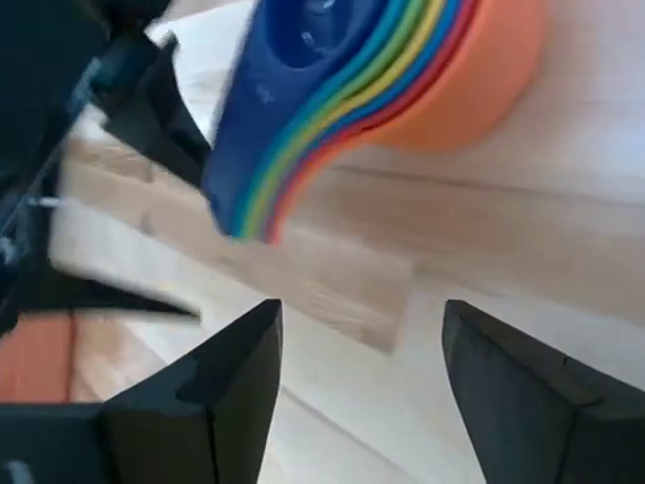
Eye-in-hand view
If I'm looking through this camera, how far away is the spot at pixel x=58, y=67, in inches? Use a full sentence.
The camera sees the spot at pixel x=58, y=67 at a depth of 4.2 inches.

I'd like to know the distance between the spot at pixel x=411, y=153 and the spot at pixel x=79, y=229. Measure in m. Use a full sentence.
The real-world distance between the spot at pixel x=411, y=153 and the spot at pixel x=79, y=229 is approximately 0.443 meters.

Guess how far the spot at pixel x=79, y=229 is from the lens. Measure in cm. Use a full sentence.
In camera coordinates, the spot at pixel x=79, y=229 has a depth of 49.8 centimeters.

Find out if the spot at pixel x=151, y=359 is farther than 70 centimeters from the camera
nope

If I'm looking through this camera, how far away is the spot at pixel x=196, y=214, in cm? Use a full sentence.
The camera is separated from the spot at pixel x=196, y=214 by 31.6 centimeters.

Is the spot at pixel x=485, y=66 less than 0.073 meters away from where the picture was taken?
nope

